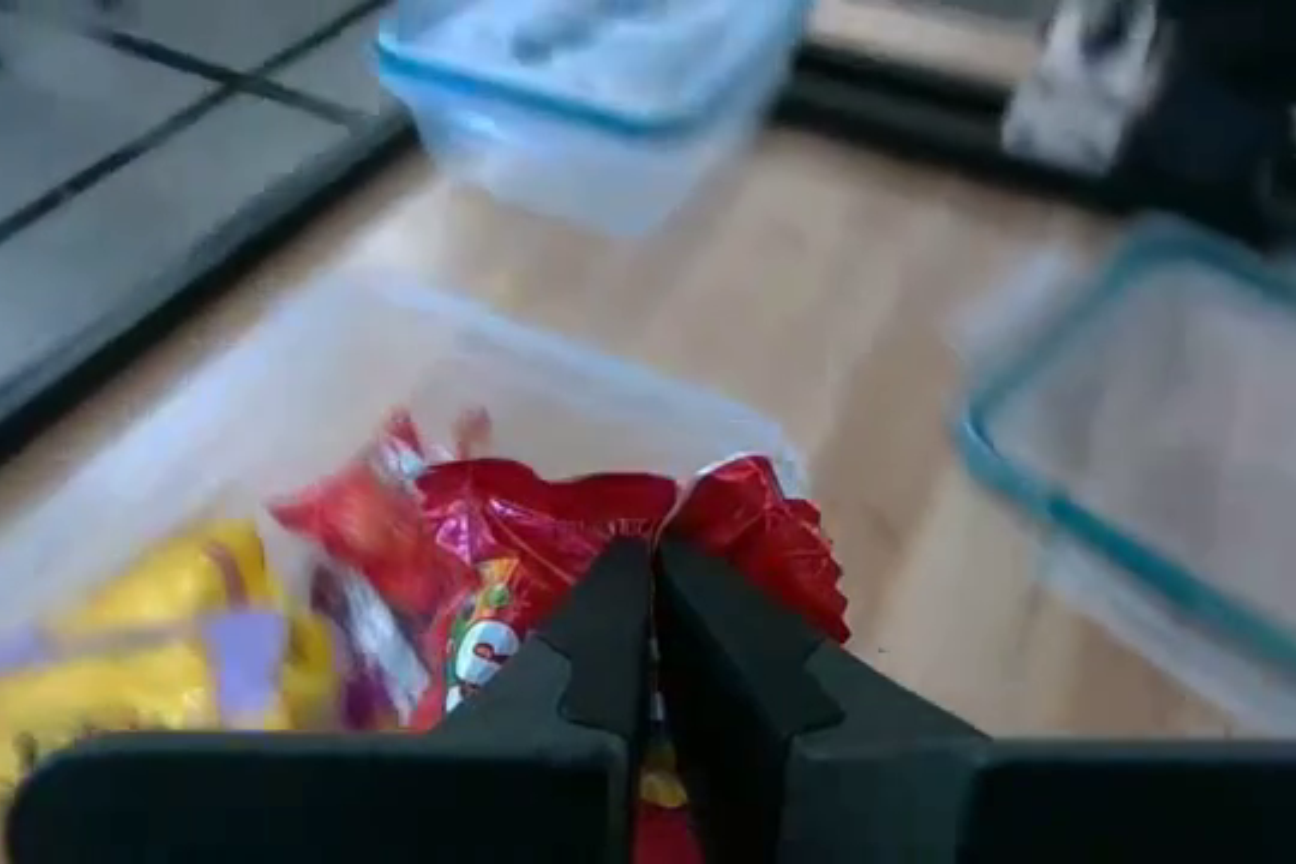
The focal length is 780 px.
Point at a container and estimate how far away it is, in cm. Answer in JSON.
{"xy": [584, 99], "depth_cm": 32.5}
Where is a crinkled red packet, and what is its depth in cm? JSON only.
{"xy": [754, 526], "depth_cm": 10.5}
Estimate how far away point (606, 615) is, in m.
0.08
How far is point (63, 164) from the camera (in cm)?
186.8
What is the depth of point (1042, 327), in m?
0.34
